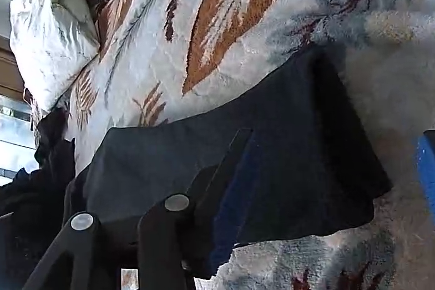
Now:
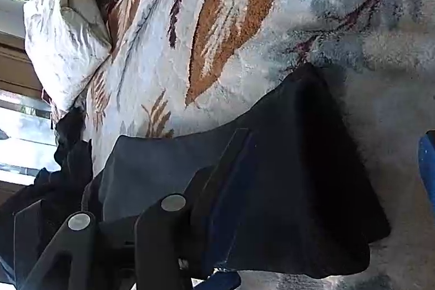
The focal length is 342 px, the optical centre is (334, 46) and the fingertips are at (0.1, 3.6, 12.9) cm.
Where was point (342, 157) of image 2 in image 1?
[343, 123]
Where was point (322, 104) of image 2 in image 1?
[325, 78]
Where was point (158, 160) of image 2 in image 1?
[153, 148]
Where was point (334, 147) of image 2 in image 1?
[337, 112]
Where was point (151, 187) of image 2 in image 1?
[143, 176]
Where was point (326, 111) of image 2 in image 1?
[329, 83]
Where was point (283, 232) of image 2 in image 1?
[290, 203]
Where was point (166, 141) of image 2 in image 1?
[162, 128]
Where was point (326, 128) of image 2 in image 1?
[328, 99]
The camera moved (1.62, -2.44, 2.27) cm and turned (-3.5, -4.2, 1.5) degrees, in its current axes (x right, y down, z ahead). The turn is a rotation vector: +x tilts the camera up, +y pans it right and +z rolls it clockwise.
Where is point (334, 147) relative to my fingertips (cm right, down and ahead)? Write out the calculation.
Same point in image 1: (337, 112)
Lens distortion: small
Corrected for the turn = (337, 112) rotated by (3.5, 4.2, -1.5) degrees = (363, 90)
Disparity in y = 90 - 147 = -57 px
Pixels from centre = 90 - 46 = 44 px
Depth = (focal length · move down - pixels from centre · move ahead) / disparity = (342 · (-2.44) - 44 · 2.27) / (-57) = (-834.48 - 99.88) / (-57) = -934.36 / (-57) = 16.4 cm
Right of the camera ≈ 0.0 cm
Down from the camera ≈ 5.0 cm
From the fingertips = (right, down, depth) - fingertips = (0.0, 5.0, 16.4) - (0.1, 3.6, 12.9) = (-0.1, 1.4, 3.5) cm
Would closing now pinch that exact spot? no
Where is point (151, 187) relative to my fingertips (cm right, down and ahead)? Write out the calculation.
Same point in image 1: (143, 176)
Lens distortion: too large to triangulate
Depth by eye ≈ 28.3 cm
Right of the camera ≈ -18.3 cm
Down from the camera ≈ 14.0 cm
From the fingertips = (right, down, depth) - fingertips = (-18.3, 14.0, 28.3) - (0.1, 3.6, 12.9) = (-18.4, 10.4, 15.4) cm
Would closing now pinch that exact spot? no
